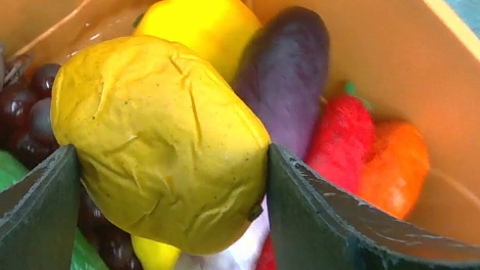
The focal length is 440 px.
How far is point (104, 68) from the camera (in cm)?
13.9
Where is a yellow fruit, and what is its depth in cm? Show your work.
Position in the image: (168, 136)
Endpoints: (80, 51), (240, 234)
Size in the image = √((240 - 80)² + (234 - 51)²) = 243 px
Actual size ≈ 7.9 cm
Depth = focal length · actual size / size in the image = 440 · 7.9 / 243 = 14.3 cm
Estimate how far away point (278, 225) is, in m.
0.127
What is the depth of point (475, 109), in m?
0.195
